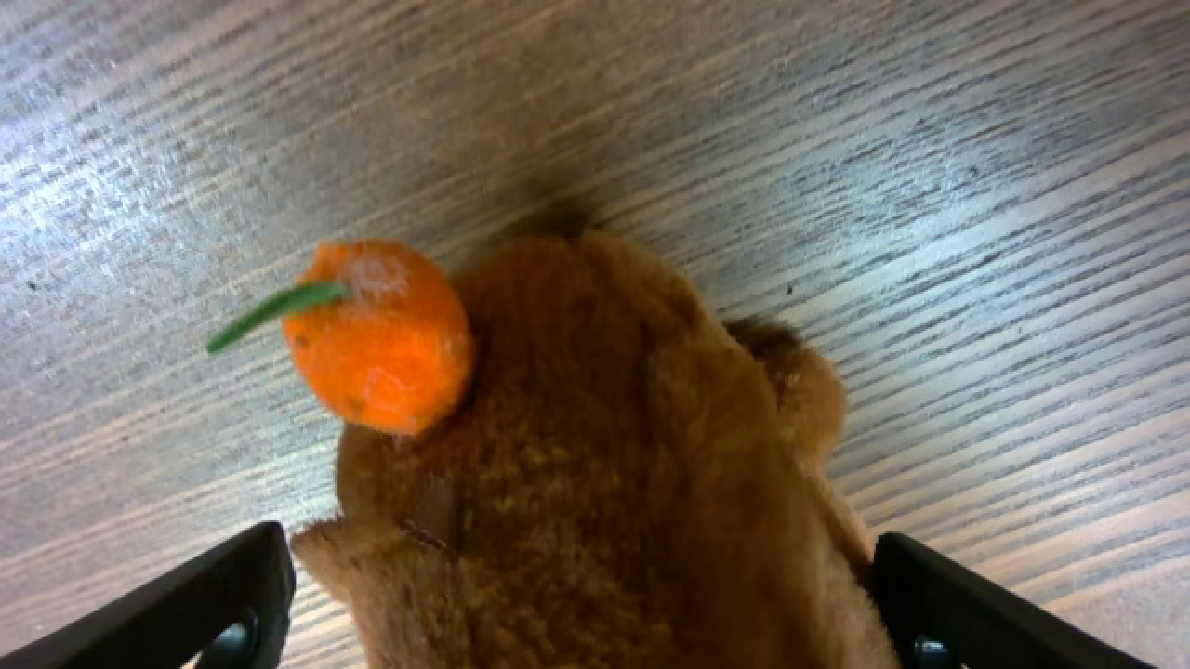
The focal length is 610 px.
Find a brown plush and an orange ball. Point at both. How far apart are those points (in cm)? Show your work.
Brown plush: at (608, 526), depth: about 7.5 cm
Orange ball: at (382, 350), depth: about 7.3 cm
Offset across the image: about 3.5 cm
Depth offset = 7.5 - 7.3 = 0.2 cm
Total distance = sqrt(offset across the image^2 + depth offset^2) = sqrt(3.5^2 + 0.2^2) = 3.5 cm
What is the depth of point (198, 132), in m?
0.09
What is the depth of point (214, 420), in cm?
12.2
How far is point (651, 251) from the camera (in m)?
0.11
